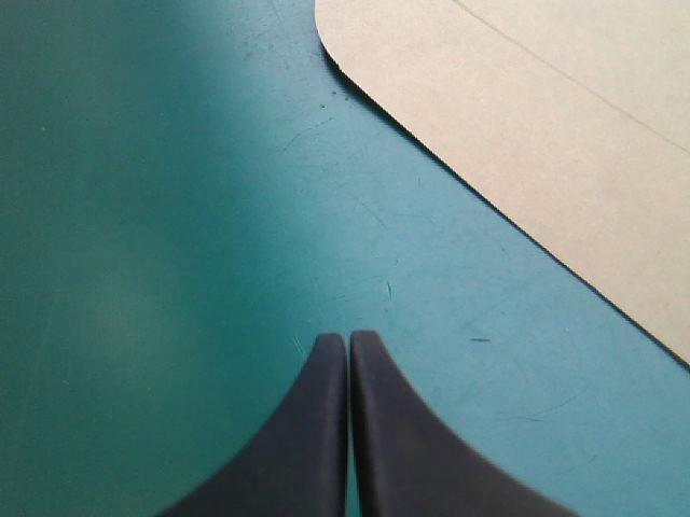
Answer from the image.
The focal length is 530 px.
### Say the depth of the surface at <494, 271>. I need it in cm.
28cm or so.

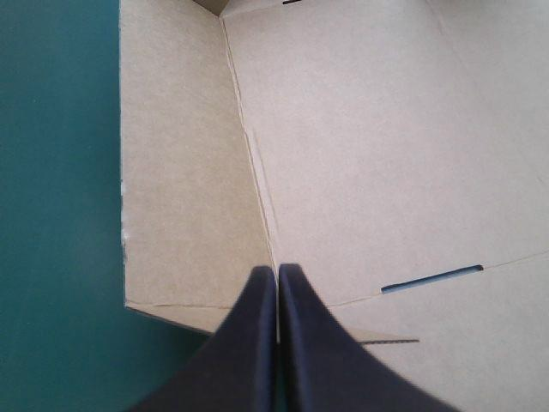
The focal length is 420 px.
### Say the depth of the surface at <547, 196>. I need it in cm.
28cm or so.

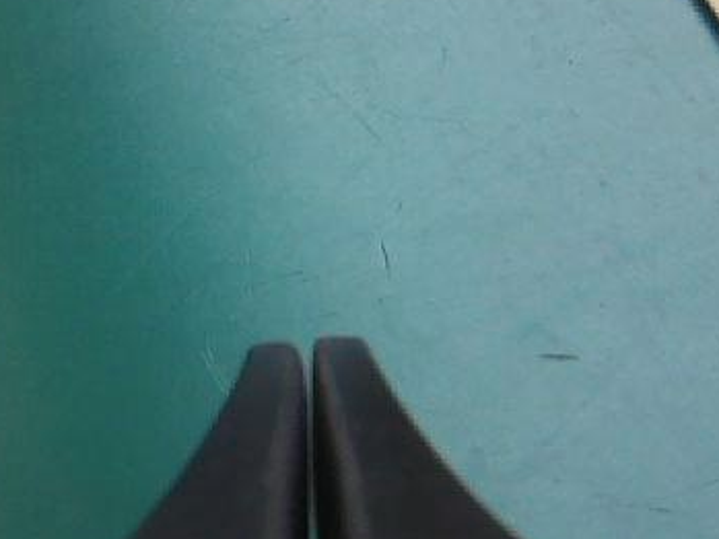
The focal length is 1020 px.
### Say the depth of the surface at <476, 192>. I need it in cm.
29cm or so.

